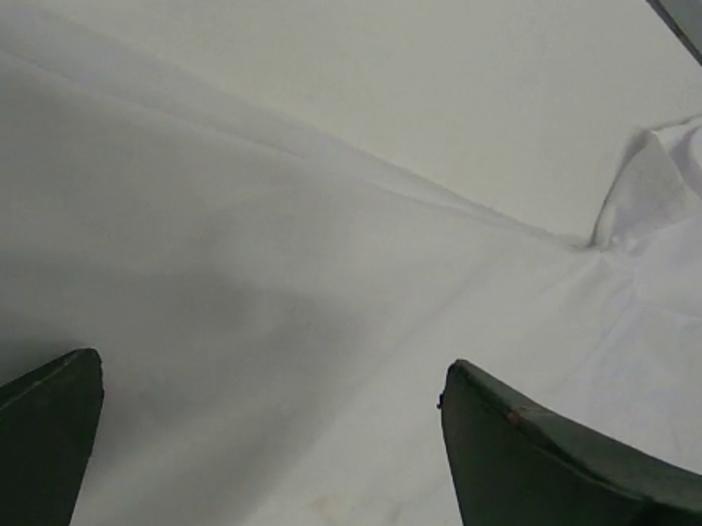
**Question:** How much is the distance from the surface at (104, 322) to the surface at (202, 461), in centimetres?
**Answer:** approximately 5.6 centimetres

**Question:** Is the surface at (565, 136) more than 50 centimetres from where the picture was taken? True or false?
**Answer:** false

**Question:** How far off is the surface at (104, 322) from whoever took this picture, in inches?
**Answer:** approximately 5.7 inches

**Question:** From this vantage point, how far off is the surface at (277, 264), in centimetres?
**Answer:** approximately 18.1 centimetres

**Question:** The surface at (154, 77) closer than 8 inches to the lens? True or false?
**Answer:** true

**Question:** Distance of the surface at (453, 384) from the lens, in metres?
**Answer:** approximately 0.139 metres

